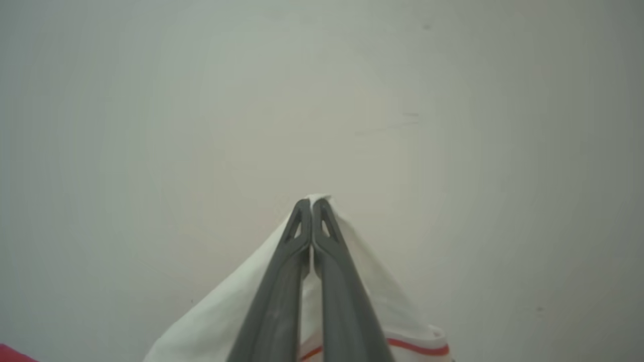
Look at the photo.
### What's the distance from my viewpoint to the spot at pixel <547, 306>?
Around 39.4 centimeters

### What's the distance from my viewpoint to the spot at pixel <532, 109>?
Around 35.8 centimeters

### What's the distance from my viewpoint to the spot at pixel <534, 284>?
Around 39.1 centimeters

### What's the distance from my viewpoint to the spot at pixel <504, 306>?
Around 39.7 centimeters

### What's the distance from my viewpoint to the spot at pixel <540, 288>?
Around 39.0 centimeters

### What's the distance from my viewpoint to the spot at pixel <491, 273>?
Around 39.5 centimeters

